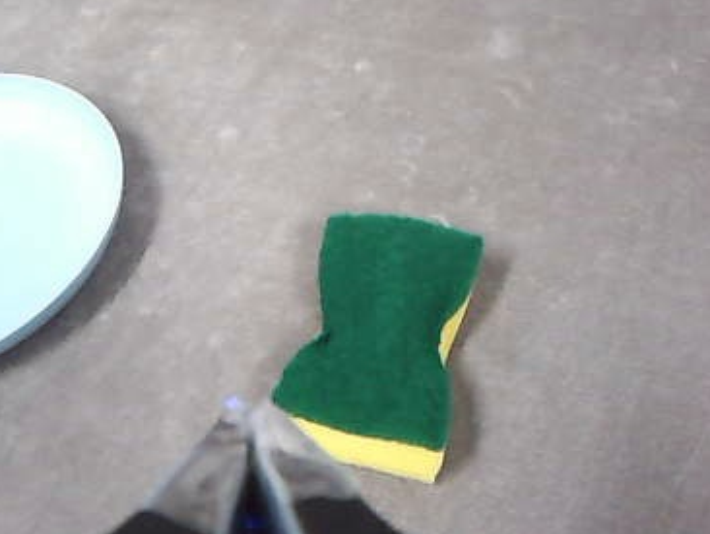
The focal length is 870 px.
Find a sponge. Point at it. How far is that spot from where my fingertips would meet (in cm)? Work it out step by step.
Where the fingertips would meet: pixel (251, 430), depth ≈ 13.4 cm
Sponge: pixel (363, 389), depth ≈ 32.2 cm
Forward = object depth − fingertip depth = 32.2 − 13.4 = 18.8 cm
Right of the fingertips ≈ 4.1 cm
Down from the fingertips ≈ 2.1 cm
Total distance = √(forward² + right² + down²) = √(18.8² + 4.1² + 2.1²) = 19.4 cm
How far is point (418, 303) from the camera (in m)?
0.341
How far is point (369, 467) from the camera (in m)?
0.328
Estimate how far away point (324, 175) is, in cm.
43.8
